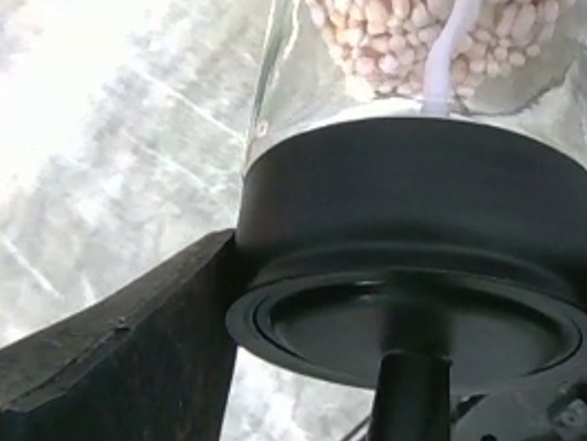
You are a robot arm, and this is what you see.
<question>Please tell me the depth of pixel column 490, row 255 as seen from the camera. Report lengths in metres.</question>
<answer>0.12 metres</answer>
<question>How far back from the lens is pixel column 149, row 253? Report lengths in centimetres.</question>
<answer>33 centimetres</answer>
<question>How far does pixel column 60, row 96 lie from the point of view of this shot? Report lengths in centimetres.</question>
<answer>31 centimetres</answer>
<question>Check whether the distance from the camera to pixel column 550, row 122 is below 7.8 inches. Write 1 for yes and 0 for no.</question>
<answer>1</answer>
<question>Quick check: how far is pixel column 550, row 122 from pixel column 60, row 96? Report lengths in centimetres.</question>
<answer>21 centimetres</answer>
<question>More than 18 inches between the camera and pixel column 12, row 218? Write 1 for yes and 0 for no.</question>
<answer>0</answer>
